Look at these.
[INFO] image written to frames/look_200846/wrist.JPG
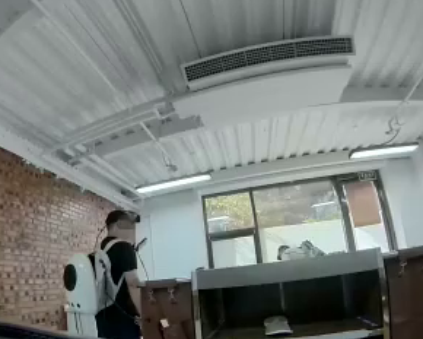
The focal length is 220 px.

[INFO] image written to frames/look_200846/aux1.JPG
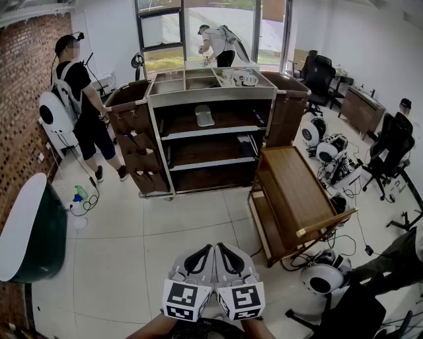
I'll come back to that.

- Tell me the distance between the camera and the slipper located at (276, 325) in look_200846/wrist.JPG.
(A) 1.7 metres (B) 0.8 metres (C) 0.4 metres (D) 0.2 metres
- (B)
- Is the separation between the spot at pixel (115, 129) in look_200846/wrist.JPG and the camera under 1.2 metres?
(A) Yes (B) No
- (B)
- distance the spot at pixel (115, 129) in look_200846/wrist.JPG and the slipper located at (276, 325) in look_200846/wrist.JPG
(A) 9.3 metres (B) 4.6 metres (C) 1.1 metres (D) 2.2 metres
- (D)
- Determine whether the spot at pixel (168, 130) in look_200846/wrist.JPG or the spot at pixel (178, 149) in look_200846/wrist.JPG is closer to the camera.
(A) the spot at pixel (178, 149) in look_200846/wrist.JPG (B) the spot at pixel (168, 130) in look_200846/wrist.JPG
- (B)
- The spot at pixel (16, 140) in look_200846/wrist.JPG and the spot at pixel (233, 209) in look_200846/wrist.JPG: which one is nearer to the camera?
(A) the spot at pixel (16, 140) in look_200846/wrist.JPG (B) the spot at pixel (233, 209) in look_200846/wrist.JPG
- (A)
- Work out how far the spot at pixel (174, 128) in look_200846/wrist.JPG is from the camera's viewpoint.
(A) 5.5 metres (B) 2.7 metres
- (B)
